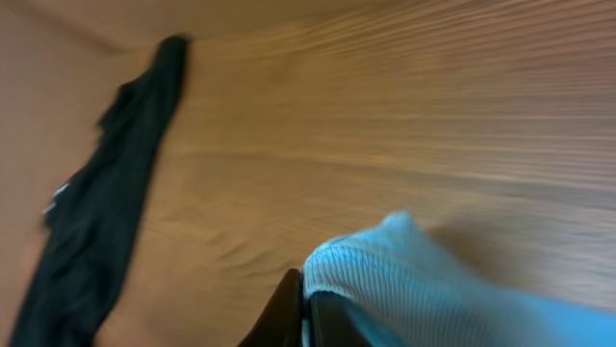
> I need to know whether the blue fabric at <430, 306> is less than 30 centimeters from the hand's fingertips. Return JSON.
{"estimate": true}
